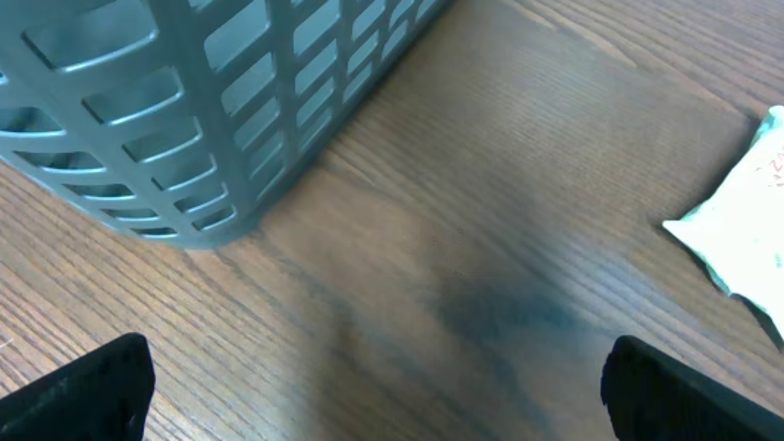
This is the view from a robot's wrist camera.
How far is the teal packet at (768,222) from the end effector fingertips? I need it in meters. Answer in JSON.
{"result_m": 0.261}
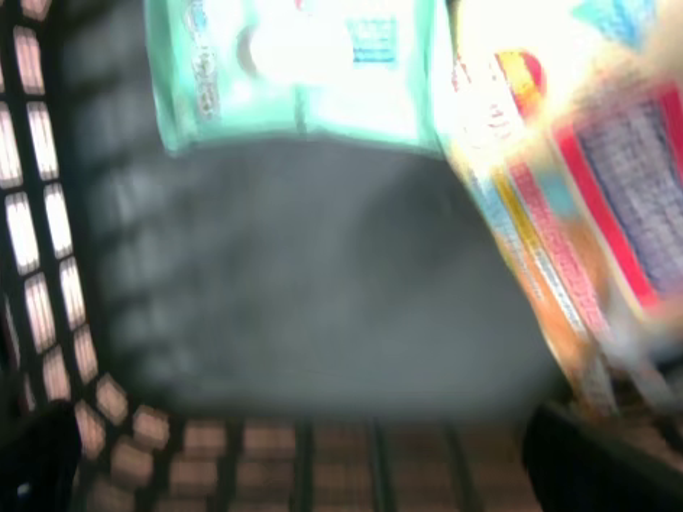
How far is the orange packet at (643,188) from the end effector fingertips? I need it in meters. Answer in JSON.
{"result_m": 0.180}
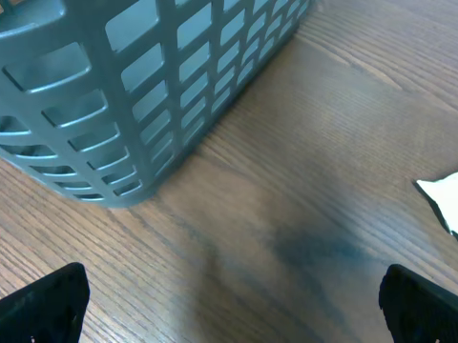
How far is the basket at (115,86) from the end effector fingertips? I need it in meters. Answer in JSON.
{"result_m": 0.087}
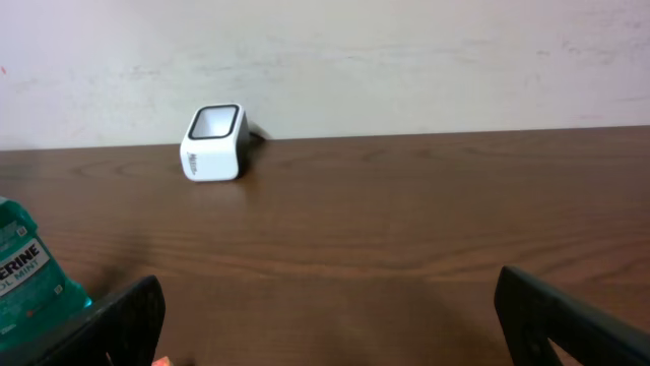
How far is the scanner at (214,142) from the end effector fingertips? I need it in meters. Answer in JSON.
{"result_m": 0.424}
